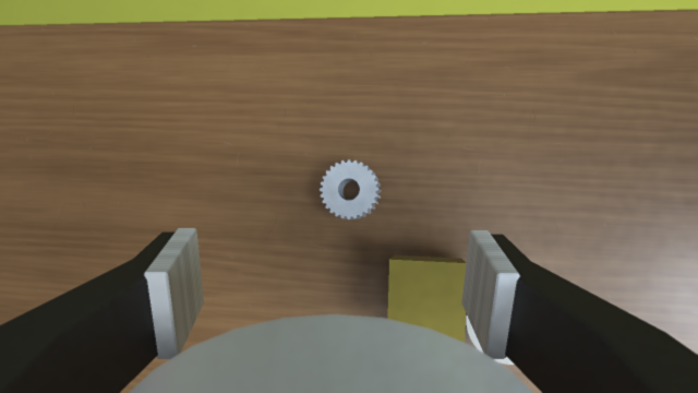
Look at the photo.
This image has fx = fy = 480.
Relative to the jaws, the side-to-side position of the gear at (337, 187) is 0.1 cm right.
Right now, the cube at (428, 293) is 11.5 cm from the gripper tips.
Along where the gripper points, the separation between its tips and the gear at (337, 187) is 13.8 cm.
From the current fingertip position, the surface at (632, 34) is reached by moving 17.1 cm right, 6.2 cm up and 15.9 cm forward.
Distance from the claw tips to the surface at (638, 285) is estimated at 20.8 cm.
